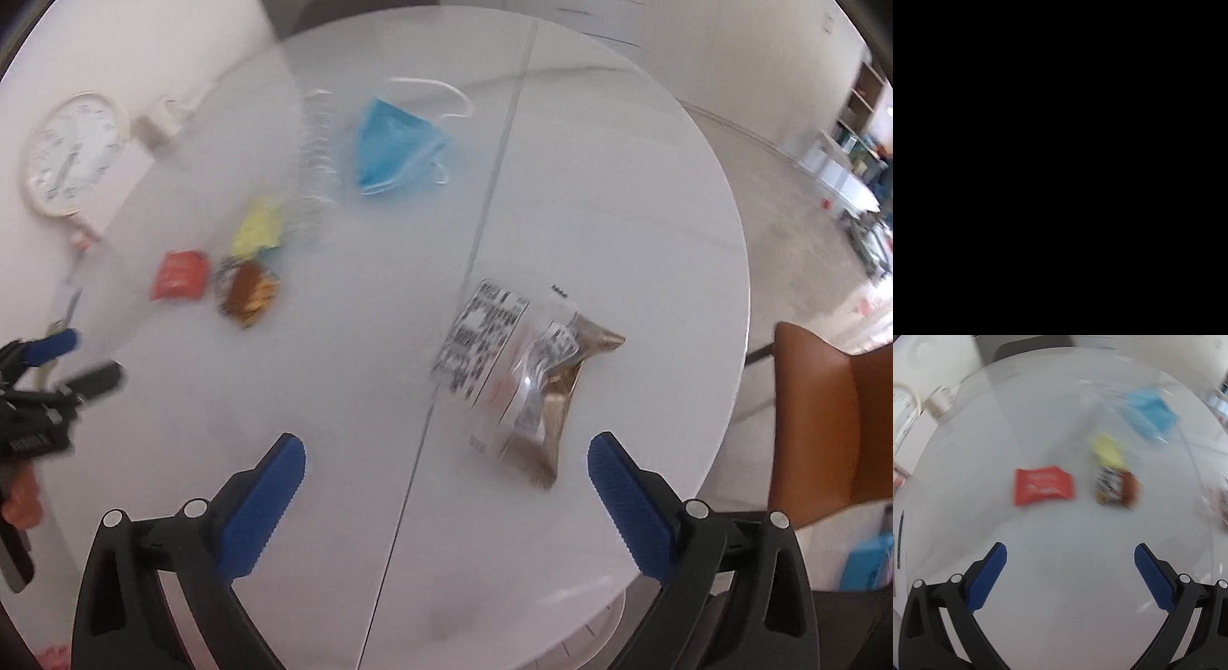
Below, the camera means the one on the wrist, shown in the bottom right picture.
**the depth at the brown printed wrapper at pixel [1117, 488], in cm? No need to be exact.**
Approximately 19 cm.

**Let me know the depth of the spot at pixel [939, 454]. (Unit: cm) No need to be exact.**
Looks like 30 cm.

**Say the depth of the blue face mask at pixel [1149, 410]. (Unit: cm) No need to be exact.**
Its depth is about 22 cm.

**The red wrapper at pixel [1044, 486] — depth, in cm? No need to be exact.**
Estimated at 21 cm.

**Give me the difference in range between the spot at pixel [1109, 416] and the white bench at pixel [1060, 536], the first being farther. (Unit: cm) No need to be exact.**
It's 7 cm farther away.

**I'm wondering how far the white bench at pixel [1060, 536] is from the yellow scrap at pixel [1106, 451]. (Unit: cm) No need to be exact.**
Looks like 13 cm.

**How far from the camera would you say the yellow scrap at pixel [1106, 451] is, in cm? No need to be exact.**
Looks like 21 cm.

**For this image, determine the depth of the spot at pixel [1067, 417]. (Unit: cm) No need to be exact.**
That's 28 cm.

